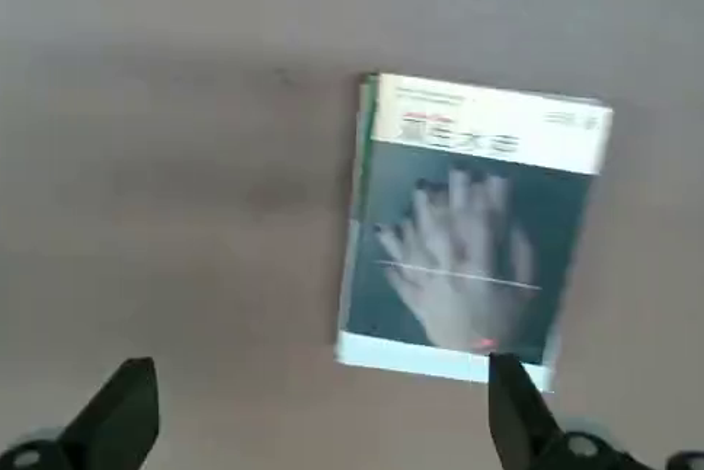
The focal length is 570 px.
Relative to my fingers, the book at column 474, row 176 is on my right.
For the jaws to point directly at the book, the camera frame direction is up.
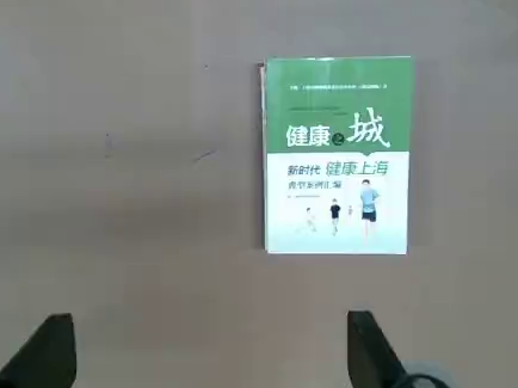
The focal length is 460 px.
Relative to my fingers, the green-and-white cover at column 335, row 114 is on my right.
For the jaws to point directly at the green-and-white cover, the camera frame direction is up.
